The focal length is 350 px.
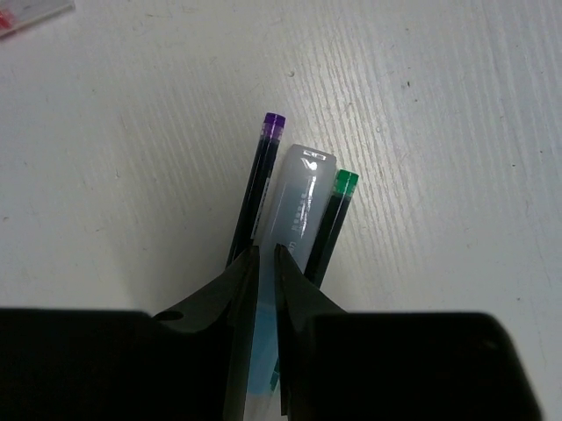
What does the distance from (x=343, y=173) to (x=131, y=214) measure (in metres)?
0.105

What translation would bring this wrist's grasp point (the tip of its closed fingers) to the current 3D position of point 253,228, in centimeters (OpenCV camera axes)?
(-0.7, -1.0, 1.5)

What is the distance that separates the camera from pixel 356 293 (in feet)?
0.554

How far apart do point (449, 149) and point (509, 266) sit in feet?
0.211

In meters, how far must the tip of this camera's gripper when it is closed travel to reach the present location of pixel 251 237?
0.019

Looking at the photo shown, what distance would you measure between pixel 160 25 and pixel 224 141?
6.1cm

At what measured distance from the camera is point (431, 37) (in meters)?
0.154

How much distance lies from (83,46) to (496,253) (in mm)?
220

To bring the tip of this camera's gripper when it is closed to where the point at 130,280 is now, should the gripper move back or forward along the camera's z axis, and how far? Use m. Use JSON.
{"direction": "forward", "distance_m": 0.023}

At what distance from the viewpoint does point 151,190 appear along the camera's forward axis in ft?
0.546

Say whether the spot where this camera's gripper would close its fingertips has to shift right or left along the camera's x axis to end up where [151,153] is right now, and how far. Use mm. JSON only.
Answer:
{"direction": "left", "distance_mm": 56}

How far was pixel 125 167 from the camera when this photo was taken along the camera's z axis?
0.166m

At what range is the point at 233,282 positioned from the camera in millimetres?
100

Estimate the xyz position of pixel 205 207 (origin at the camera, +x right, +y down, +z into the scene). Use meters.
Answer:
(-0.037, -0.004, 0.166)

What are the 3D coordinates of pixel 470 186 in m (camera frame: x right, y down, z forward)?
(0.089, -0.014, 0.161)

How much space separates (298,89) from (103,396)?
0.150 meters

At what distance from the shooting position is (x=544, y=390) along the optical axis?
17.1 centimetres

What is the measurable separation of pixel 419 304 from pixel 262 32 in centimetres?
15.0

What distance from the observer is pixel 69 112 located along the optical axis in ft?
0.536

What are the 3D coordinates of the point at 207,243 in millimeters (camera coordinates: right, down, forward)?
(-36, 14, 168)

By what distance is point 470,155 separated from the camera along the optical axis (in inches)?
6.28

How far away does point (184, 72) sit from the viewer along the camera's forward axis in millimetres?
159
